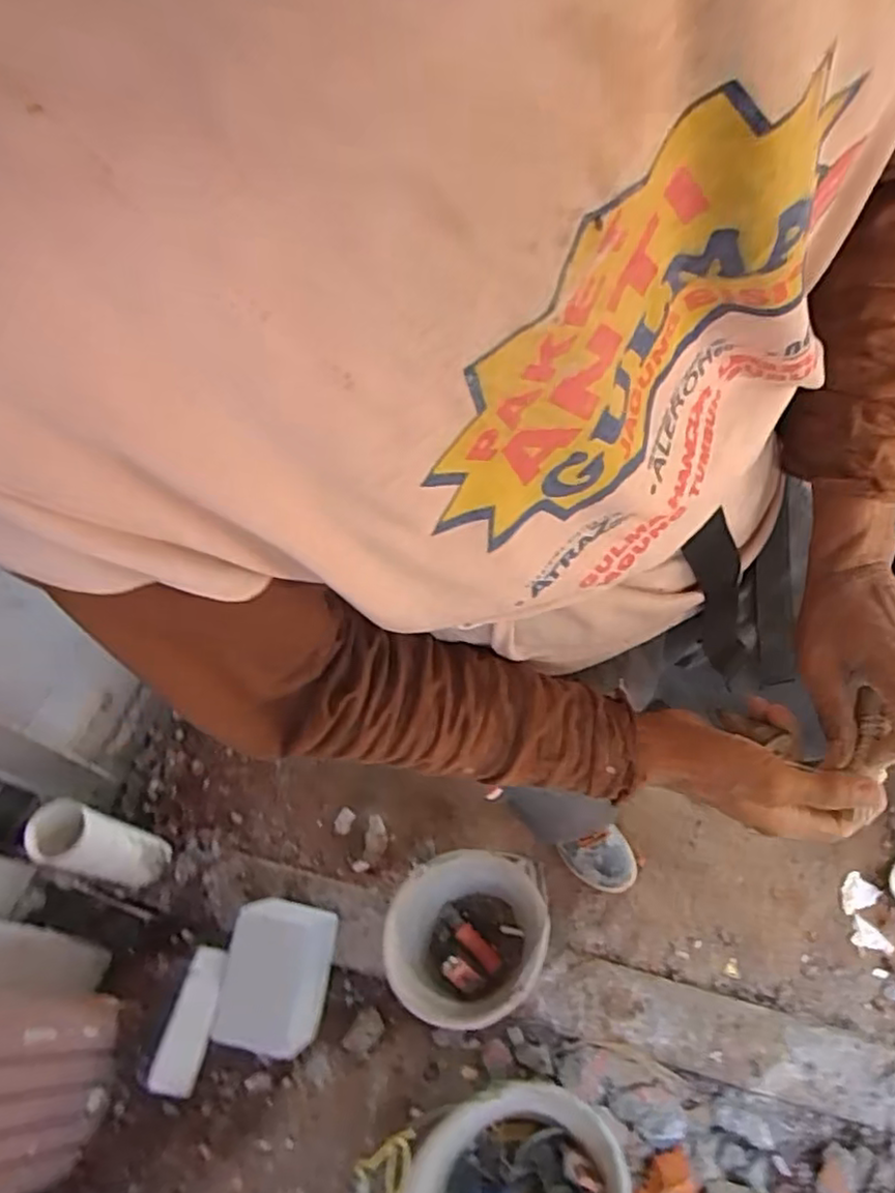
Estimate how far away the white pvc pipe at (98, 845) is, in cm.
117.6
